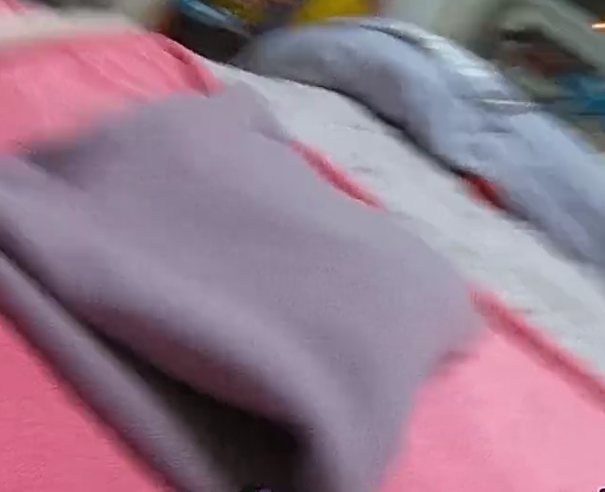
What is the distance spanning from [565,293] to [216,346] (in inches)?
26.49

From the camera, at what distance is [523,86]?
2.925 meters

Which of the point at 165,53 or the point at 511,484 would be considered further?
the point at 165,53

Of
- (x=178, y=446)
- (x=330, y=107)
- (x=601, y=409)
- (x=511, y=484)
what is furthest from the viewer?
(x=330, y=107)

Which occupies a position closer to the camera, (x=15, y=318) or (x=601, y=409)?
(x=15, y=318)

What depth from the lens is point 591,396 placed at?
0.462 meters

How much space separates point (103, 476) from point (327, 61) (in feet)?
3.353

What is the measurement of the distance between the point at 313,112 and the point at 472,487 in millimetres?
662

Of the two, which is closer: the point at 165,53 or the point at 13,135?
the point at 13,135

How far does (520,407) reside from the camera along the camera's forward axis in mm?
351

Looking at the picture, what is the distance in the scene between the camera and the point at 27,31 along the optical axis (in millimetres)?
404

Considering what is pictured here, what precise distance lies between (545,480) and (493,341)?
0.168 meters

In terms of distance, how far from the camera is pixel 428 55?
1109 millimetres

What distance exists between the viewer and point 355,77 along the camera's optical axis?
3.575 ft

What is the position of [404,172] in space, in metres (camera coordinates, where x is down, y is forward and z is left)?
(-0.088, 0.829, -0.120)

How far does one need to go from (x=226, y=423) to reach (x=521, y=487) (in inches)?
6.10

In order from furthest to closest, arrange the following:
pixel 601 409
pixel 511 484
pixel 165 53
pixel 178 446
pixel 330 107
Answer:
1. pixel 330 107
2. pixel 165 53
3. pixel 601 409
4. pixel 511 484
5. pixel 178 446

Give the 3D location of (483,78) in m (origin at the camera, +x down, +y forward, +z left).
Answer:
(-0.283, 1.112, -0.290)

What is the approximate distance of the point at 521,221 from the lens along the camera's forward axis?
1030mm

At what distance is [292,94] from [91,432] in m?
0.759

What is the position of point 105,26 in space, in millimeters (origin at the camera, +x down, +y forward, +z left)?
(-181, 543, 166)

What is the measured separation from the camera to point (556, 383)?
17.37 inches

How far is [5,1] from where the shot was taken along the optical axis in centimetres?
45.4
